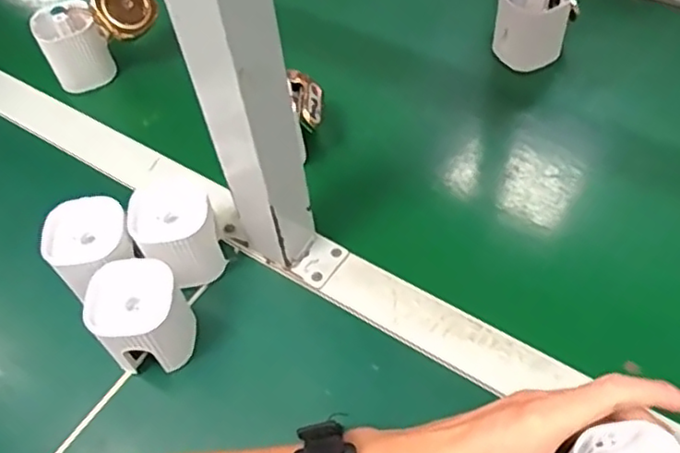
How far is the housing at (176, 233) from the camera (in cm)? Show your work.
Endpoints: (158, 181), (189, 288)
True size ≈ 8.0 cm
Size in pixels = √((189 - 158)² + (288 - 181)²) = 111 px
Focal length ≈ 640 px
Distance = focal length × true size / size in pixels = 640 × 8.0 / 111 = 46.1 cm
